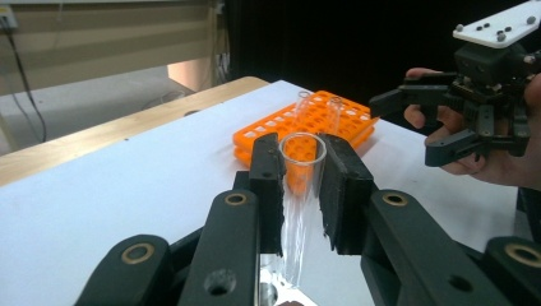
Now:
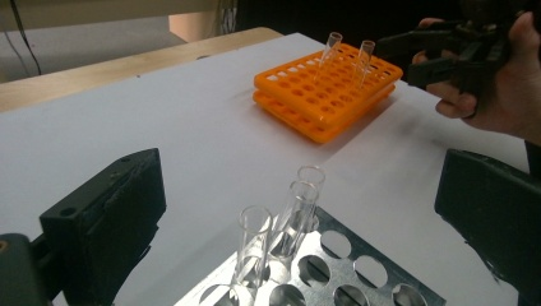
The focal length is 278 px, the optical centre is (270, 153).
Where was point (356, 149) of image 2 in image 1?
hidden
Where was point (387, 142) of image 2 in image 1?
hidden
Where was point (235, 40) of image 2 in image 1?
[222, 91]
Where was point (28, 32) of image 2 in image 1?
[34, 91]
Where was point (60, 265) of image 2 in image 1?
on the gripper
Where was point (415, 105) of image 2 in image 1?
[395, 144]
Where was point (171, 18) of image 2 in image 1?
[170, 66]
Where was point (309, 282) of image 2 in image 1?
out of view
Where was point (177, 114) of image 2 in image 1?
[162, 175]
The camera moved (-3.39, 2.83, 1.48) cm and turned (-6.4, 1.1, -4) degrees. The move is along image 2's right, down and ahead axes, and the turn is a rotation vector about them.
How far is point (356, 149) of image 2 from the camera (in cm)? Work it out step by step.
Same point in image 1: hidden, so can't triangulate
Depth by eye: about 35.8 cm
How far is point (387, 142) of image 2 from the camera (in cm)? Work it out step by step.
Same point in image 1: hidden, so can't triangulate
Depth by eye: about 38.2 cm
